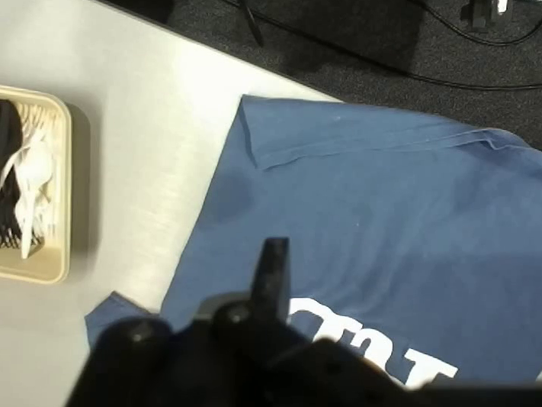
### Could you figure out which of the point at (495, 33) and the point at (103, 221) is farther away?
As for the point at (495, 33) and the point at (103, 221), the farther away is the point at (495, 33).

### Given the point at (341, 371) and the point at (537, 169), return the one farther from the camera.
Of the point at (341, 371) and the point at (537, 169), the one with the larger depth is the point at (537, 169).

### What distance is the point at (440, 396) from the camera at in cm? Roughly is fine.
The z-distance from the camera to the point at (440, 396) is 9 cm.

### distance the point at (341, 371) and the point at (242, 124)
Give it in cm. Roughly is fine.
The distance of the point at (341, 371) from the point at (242, 124) is about 54 cm.

### How far does the camera sit from the point at (99, 117) in cm? Roughly is fine.
Seen from the camera, the point at (99, 117) lies at a depth of 66 cm.

### Can you measure the point at (103, 221) to the point at (537, 169) in cm? Roughly is fine.
The point at (537, 169) lies at a distance from the point at (103, 221) of about 51 cm.

### Depth reading at the point at (242, 124) in cm? Roughly is fine.
Measured from the camera, the point at (242, 124) is 62 cm away.

